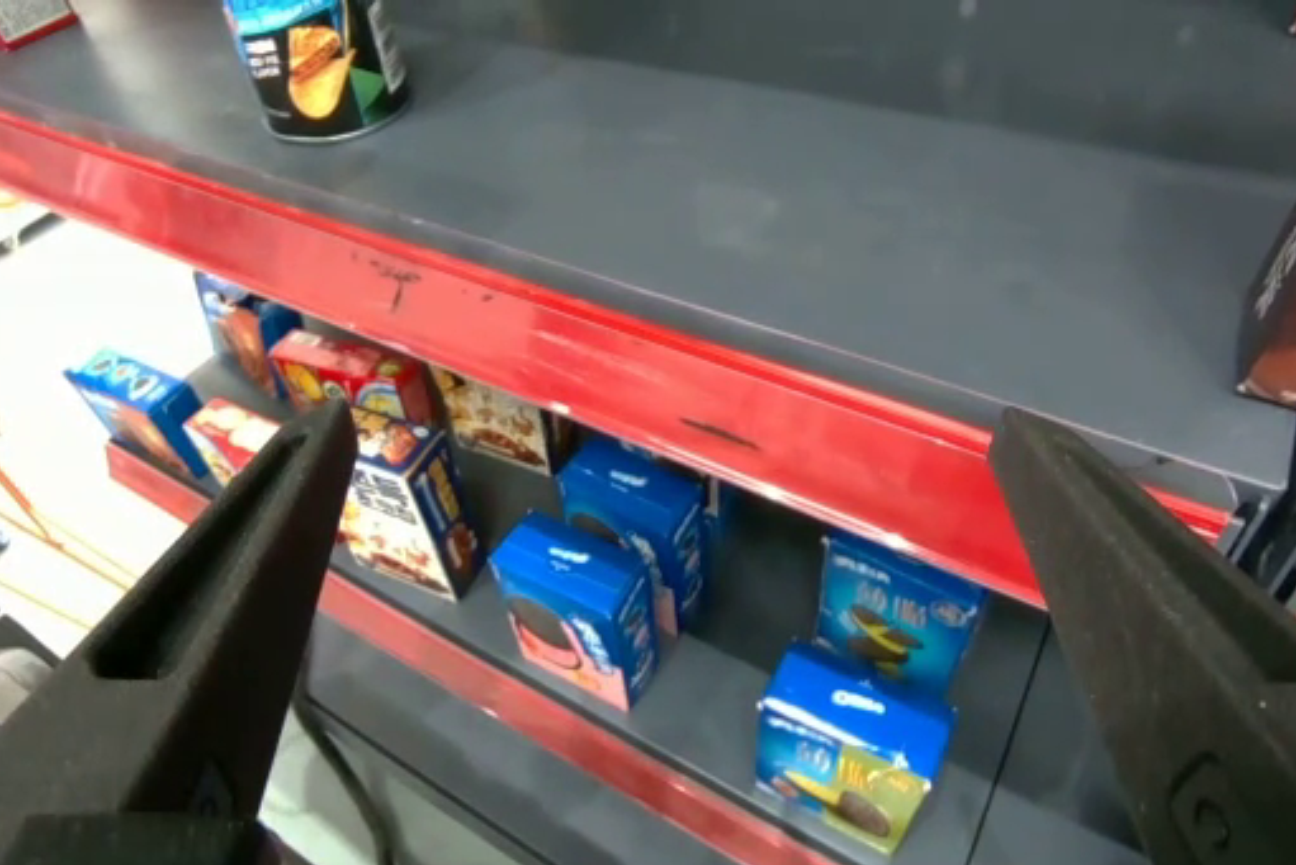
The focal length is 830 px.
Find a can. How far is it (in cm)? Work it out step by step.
Location: (315, 46)
Edge pixels: (249, 71), (404, 71)
Size in the image = 404 - 249 = 155 px
Real size ≈ 6.2 cm
Distance from the camera = focal length × real size / size in the image = 830 × 6.2 / 155 = 33.2 cm
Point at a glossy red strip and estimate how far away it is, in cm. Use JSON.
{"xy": [526, 708], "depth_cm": 62.5}
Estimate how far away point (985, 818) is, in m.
0.522
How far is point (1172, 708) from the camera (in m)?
0.083
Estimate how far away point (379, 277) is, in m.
0.315
